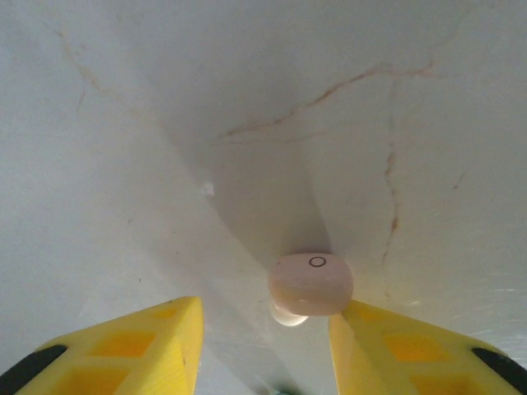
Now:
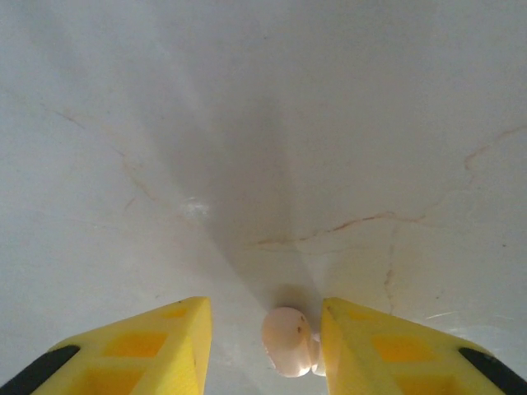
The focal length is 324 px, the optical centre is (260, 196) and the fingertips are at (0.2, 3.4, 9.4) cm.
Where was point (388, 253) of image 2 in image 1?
[387, 127]
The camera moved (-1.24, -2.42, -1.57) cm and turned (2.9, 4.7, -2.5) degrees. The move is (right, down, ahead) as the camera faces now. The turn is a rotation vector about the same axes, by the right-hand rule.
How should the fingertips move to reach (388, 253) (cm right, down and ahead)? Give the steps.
Match in image 1: (387, 127)
Lens distortion: small
Without the rotation = (387, 127) rotated by (-2.9, -4.7, 2.5) degrees = (359, 150)
Parallax in y = 150 - 253 = -103 px
Pixels from centre = 150 - 196 = -46 px
Depth = (focal length * move down - pixels from centre * move ahead) / parallax = (324 * (-2.42) - (-46) * (-1.57)) / (-103) = (-784.08 - 72.22) / (-103) = -856.3 / (-103) = 8.3 cm
Right of the camera = (x - centre x) * depth / focal length = (388 - 260) * 8.3 / 324 = 3.3 cm
Down from the camera = (y - centre y) * depth / focal length = (253 - 196) * 8.3 / 324 = 1.5 cm
Offset = (right, down, depth) - fingertips = (3.3, 1.5, 8.3) - (0.2, 3.4, 9.4) = (3.1, -1.9, -1.1) cm
Would the fingertips close on that exact spot? no
